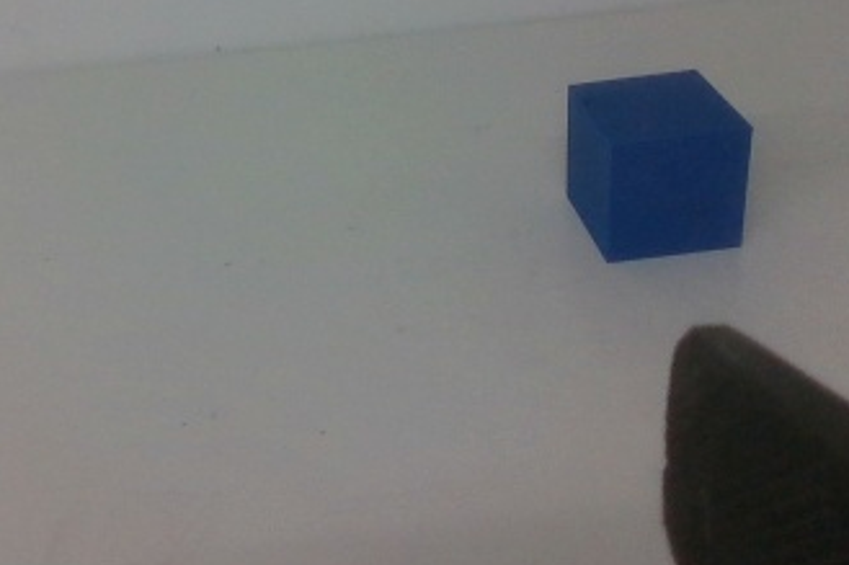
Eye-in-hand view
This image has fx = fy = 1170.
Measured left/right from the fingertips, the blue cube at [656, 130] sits 5.1 in right.
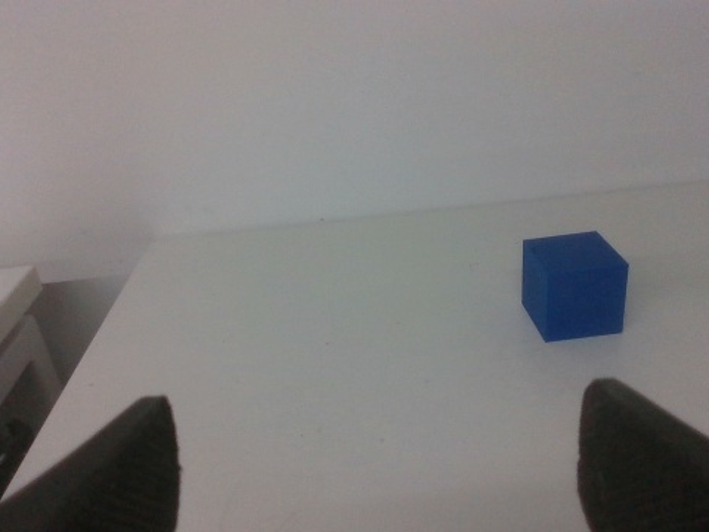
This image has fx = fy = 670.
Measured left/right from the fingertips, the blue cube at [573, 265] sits 5.1 in right.
